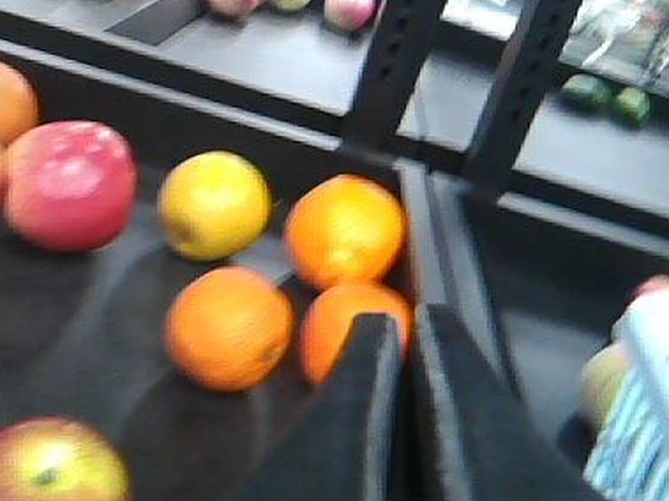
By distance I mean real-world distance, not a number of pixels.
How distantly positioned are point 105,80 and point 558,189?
0.484m

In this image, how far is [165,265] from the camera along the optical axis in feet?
2.288

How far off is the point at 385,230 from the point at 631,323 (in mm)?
249

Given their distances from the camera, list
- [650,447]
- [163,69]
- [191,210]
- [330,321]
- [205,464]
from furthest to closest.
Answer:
[163,69] → [191,210] → [330,321] → [205,464] → [650,447]

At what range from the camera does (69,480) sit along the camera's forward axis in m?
0.380

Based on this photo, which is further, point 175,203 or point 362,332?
point 175,203

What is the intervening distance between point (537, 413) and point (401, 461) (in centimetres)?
56.3

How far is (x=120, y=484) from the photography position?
15.65 inches

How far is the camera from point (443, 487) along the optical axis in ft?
0.266

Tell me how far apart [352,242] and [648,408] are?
295mm

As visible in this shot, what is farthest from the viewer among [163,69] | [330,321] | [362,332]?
[163,69]

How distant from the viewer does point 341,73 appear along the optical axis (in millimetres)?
1308

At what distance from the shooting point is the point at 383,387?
0.328ft

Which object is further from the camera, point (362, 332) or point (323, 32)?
point (323, 32)

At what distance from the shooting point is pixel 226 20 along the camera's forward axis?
1372mm

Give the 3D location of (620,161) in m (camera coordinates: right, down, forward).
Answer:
(0.454, -0.140, 1.355)

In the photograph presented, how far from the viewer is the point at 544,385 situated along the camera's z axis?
0.710 metres

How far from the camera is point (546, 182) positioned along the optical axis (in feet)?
3.084

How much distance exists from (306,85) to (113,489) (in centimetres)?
87.8

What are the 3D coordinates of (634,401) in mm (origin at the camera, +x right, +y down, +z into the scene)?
(169, 85, 494)

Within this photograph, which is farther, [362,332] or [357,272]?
[357,272]

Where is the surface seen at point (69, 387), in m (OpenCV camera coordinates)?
(-0.155, 0.079, 0.547)

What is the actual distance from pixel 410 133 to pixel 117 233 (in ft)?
1.248
